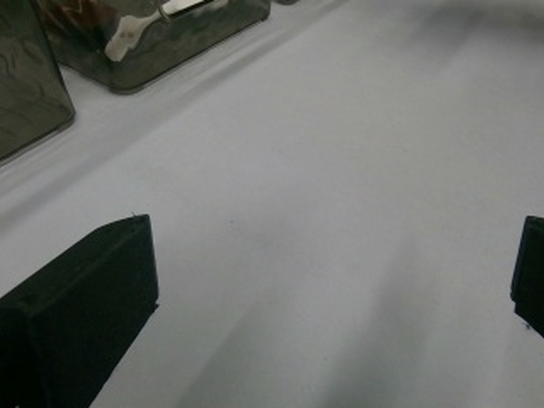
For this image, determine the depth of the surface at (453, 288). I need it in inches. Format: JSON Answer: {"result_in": 6.0}
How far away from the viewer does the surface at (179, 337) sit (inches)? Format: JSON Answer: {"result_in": 5.2}
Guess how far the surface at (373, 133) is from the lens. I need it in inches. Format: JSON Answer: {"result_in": 8.4}
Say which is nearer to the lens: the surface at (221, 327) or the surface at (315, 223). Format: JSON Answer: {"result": "surface at (221, 327)"}
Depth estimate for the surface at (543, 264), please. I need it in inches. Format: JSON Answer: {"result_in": 3.0}
